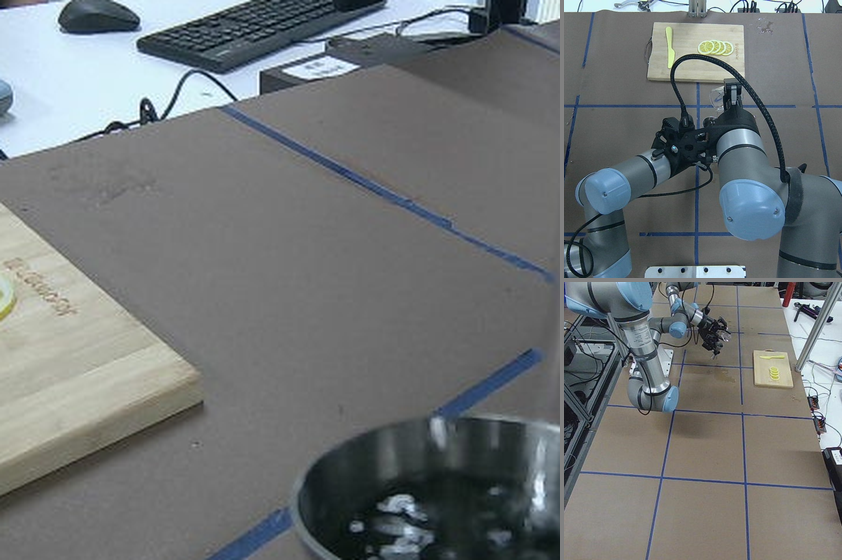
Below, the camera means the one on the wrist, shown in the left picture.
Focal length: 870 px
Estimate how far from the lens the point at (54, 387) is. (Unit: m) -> 0.423
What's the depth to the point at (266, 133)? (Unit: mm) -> 730
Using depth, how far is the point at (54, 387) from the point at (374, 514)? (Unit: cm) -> 31.1
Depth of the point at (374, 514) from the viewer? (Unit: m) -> 0.137
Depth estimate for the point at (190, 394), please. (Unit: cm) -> 43.3
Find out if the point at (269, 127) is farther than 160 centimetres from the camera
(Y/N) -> N.
